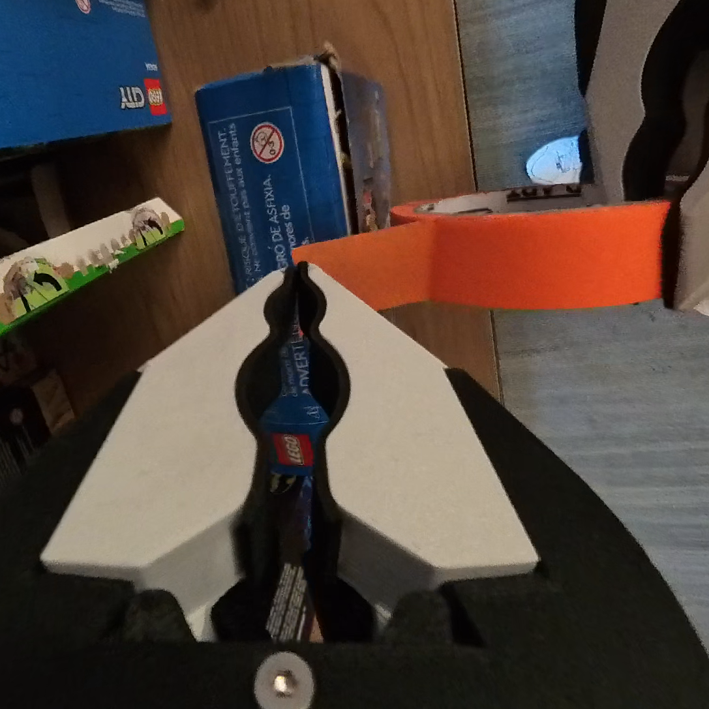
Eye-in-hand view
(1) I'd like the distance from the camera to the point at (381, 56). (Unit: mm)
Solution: 275 millimetres
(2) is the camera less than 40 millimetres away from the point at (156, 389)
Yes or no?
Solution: no
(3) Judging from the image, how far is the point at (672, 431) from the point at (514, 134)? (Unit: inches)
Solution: 38.4 inches
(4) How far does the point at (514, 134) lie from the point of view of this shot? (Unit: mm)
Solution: 1341 millimetres
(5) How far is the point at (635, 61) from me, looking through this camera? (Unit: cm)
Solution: 15.1 centimetres
